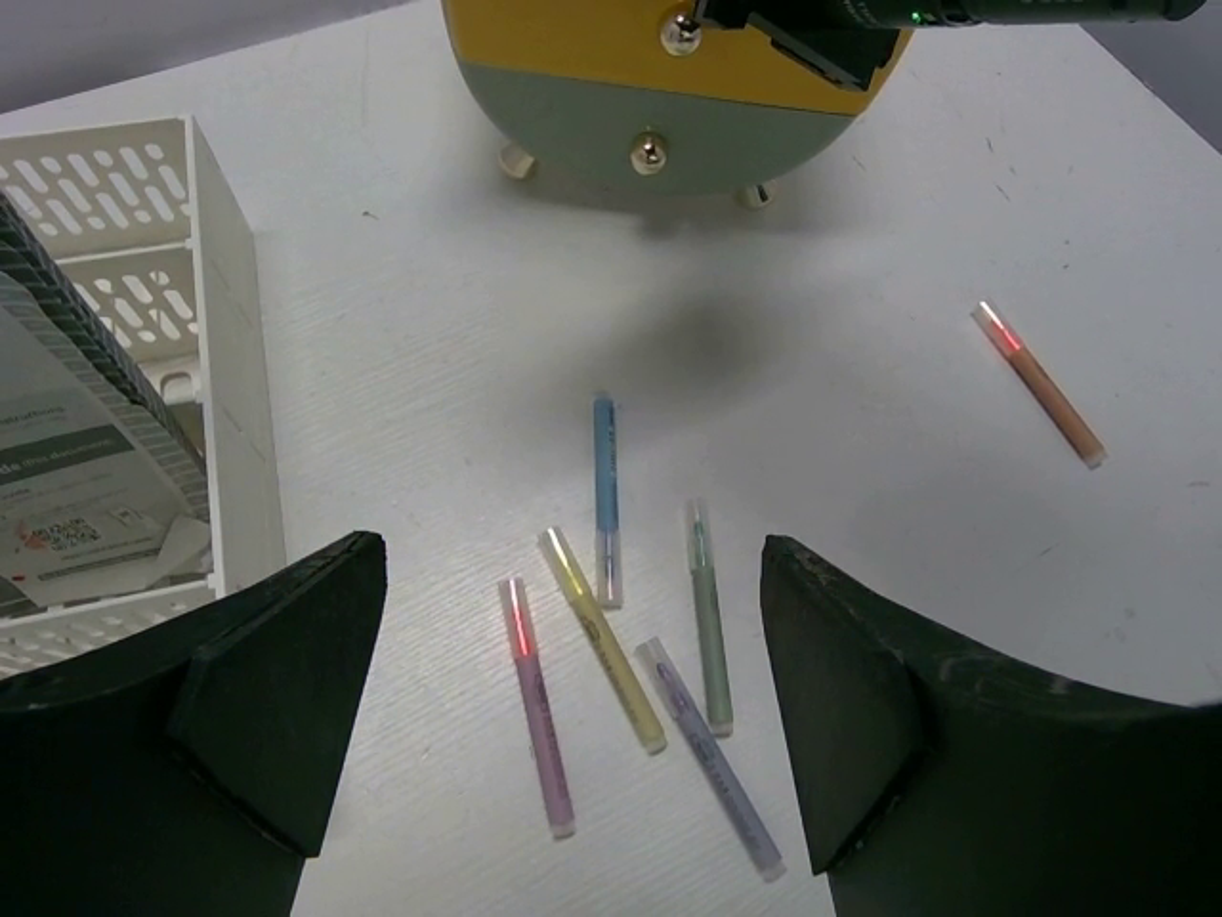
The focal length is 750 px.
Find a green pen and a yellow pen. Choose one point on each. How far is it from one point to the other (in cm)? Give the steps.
Green pen: pixel (718, 705), depth ≈ 36.0 cm
Yellow pen: pixel (569, 581), depth ≈ 37.8 cm
Gap in the image plane ≈ 9.2 cm
Depth gap = 37.8 - 36.0 = 1.8 cm
Total distance = √(gap in the image plane² + depth gap²) = √(9.2² + 1.8²) = 9.4 cm
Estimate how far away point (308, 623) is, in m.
0.111
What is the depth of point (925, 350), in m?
0.461
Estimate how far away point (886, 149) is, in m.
0.526
